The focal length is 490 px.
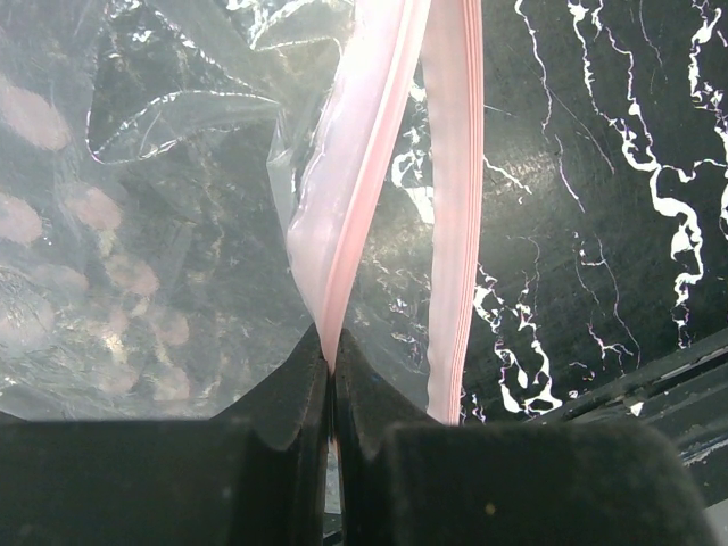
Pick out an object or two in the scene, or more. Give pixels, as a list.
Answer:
- zipper strip (357,193)

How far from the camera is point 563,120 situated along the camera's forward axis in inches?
12.11

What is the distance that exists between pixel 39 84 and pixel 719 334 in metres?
0.474

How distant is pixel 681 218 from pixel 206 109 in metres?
0.313

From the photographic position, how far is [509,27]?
11.38 inches

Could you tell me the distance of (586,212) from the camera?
32.6cm

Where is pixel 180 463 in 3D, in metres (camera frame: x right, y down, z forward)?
(-0.012, 0.012, 0.031)

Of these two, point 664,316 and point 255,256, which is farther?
point 664,316

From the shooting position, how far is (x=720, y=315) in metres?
0.361

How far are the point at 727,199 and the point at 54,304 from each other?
44.3 centimetres

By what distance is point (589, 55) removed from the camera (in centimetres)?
29.9

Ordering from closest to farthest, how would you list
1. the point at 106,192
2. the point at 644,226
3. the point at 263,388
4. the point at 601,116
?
the point at 263,388 < the point at 106,192 < the point at 601,116 < the point at 644,226

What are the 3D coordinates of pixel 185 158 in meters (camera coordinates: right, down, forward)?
(-0.105, -0.067, 0.285)

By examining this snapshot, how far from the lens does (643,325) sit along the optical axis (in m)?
0.355

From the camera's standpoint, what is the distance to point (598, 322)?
1.148 feet

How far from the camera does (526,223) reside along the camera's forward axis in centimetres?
32.3

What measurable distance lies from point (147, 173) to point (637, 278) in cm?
32.7

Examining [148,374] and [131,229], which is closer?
[131,229]
